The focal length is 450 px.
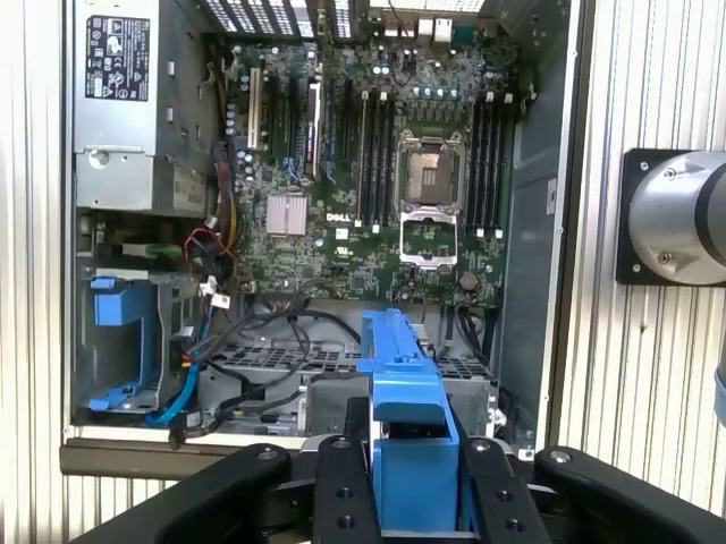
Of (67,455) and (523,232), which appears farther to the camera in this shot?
(523,232)

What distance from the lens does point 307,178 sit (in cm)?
49.8

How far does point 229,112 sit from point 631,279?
0.50 metres

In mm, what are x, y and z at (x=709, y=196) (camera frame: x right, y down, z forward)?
(328, -74, 418)

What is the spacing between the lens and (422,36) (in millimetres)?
467

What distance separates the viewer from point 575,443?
540 millimetres

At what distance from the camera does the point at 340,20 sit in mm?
440

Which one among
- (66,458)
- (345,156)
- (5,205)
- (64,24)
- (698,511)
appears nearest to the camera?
(698,511)

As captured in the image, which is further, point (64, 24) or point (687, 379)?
point (687, 379)

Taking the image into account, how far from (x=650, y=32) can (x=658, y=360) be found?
0.39 metres

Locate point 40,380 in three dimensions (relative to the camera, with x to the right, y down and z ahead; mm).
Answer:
(-399, 130, 540)

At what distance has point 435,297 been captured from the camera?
0.51m

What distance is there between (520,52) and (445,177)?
0.514 ft

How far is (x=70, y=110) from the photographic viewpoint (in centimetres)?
34.9

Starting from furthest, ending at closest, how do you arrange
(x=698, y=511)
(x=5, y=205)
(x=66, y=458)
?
(x=5, y=205) > (x=66, y=458) > (x=698, y=511)

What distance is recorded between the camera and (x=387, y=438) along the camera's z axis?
108 mm

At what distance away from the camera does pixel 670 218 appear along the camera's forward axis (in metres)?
0.46

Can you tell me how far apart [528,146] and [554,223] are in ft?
0.46

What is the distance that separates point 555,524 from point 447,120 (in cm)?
45.5

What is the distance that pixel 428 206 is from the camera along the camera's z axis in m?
0.49

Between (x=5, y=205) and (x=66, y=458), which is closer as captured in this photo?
(x=66, y=458)

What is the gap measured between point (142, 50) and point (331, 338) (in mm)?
336

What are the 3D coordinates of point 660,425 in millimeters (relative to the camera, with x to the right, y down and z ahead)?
(364, 186, 542)
